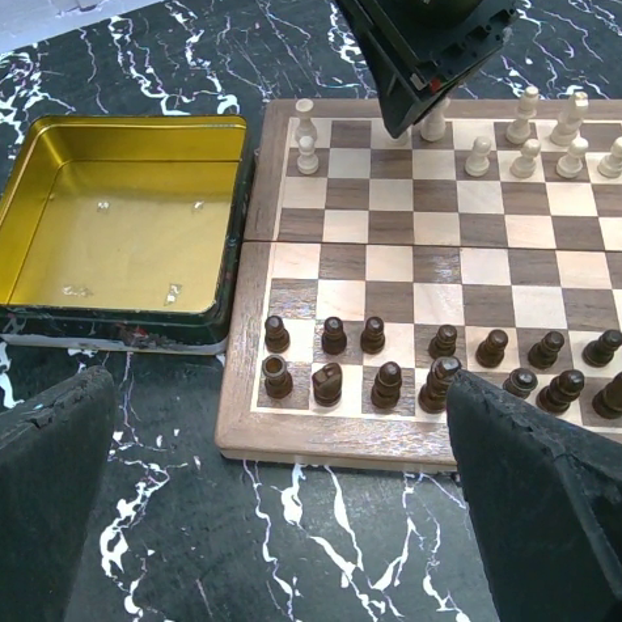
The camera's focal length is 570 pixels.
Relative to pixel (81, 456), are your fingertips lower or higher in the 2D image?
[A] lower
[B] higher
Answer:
B
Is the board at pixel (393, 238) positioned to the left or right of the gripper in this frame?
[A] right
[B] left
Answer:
A
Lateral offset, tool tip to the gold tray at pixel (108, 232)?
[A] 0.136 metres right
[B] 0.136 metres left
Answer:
B
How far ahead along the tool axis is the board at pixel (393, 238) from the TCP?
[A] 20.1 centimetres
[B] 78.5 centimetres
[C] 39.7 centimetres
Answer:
A
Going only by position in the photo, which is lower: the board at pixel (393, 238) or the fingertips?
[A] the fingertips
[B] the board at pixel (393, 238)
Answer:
A
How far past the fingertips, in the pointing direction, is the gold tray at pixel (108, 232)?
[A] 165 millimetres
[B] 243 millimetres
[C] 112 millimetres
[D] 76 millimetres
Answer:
B
